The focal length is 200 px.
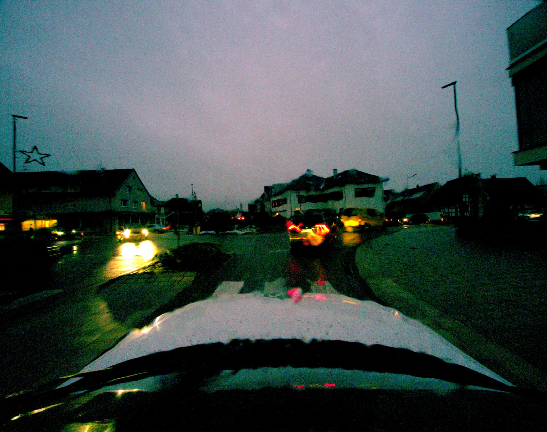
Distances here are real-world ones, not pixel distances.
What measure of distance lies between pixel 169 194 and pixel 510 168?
12171 millimetres

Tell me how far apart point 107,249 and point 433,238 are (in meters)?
17.5

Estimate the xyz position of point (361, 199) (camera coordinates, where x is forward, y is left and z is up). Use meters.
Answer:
(36.79, -15.13, 2.63)

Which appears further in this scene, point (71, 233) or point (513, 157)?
point (71, 233)

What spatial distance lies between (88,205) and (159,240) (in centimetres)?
3183

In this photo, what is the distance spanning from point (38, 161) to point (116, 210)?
86.5 feet

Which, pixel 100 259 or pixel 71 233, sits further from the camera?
pixel 71 233

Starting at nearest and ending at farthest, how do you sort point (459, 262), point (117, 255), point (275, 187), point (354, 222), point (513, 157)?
point (459, 262) < point (513, 157) < point (117, 255) < point (354, 222) < point (275, 187)

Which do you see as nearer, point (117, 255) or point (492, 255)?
point (492, 255)

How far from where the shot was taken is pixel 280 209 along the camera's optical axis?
158 feet

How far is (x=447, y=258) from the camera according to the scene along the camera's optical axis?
5586mm

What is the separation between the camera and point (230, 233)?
1702cm

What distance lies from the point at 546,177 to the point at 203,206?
1195 cm

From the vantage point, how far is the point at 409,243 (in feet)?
27.9

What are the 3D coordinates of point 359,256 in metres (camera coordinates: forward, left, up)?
(6.78, -2.73, -1.37)

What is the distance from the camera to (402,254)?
6.51 meters

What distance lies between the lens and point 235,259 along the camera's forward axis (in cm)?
726

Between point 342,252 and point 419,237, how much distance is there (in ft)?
15.3

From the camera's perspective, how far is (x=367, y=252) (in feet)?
23.9

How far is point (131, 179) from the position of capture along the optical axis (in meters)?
40.2

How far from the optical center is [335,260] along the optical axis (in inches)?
273

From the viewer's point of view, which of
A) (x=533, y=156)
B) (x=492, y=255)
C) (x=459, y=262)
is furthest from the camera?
(x=533, y=156)

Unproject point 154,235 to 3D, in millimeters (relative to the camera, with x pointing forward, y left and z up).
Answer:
(16944, 10195, -1706)
